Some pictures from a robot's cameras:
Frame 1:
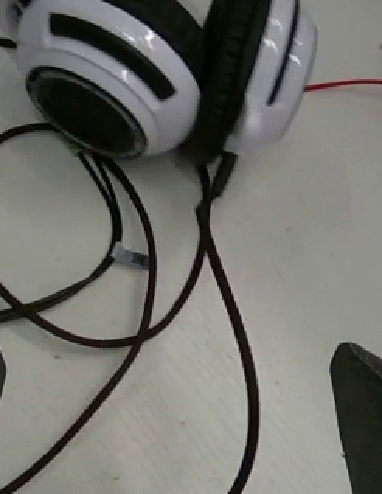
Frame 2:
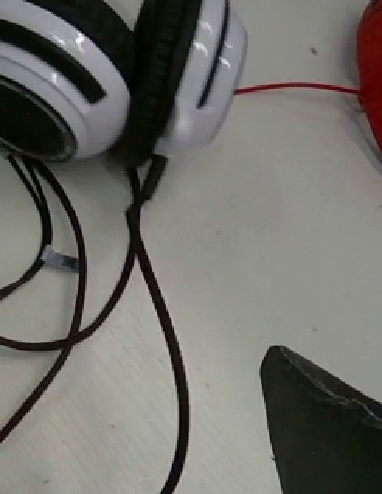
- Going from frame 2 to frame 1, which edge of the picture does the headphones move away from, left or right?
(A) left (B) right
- A
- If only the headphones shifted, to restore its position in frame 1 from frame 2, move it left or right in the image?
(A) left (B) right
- B
